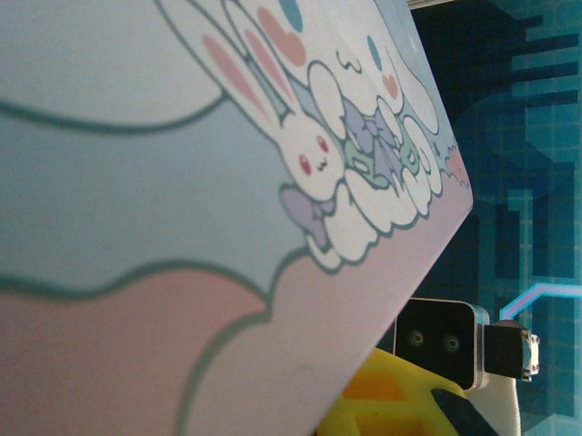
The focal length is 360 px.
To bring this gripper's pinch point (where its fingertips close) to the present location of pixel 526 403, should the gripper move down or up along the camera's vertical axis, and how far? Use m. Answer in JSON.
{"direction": "down", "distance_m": 0.252}

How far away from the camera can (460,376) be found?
0.165 metres

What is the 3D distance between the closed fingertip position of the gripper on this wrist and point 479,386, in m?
0.119

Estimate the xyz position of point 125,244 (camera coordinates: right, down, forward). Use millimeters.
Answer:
(-17, 3, 37)

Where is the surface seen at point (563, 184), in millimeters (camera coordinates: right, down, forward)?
(413, -50, 530)

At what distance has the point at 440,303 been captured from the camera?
17.9 centimetres

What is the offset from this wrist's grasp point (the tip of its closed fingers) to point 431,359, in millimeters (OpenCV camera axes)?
(69, 36, 81)

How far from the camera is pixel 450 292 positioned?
58.8 centimetres

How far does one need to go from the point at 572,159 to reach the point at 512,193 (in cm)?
9.3

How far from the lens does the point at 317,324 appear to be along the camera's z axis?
0.174 feet

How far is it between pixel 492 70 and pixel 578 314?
400 mm

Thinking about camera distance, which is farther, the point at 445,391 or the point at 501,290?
the point at 501,290

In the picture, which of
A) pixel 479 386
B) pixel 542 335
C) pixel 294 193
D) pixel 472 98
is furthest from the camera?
pixel 472 98

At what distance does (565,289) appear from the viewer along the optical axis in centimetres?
52.4

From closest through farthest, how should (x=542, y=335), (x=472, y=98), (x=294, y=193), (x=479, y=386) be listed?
(x=294, y=193) → (x=479, y=386) → (x=542, y=335) → (x=472, y=98)

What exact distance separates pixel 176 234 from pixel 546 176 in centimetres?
64.7

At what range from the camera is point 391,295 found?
7.0cm

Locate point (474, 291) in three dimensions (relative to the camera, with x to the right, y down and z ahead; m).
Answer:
(0.299, 0.120, 0.574)

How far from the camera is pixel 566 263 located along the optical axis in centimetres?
52.5

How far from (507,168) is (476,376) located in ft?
1.646

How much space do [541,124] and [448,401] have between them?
631mm

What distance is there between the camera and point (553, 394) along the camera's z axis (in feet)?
1.723

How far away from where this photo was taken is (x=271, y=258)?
50 mm

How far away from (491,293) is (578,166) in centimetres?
23.0

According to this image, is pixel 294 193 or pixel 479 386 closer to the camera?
pixel 294 193

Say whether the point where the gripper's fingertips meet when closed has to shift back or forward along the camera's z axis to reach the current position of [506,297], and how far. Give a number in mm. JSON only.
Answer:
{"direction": "forward", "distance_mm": 461}
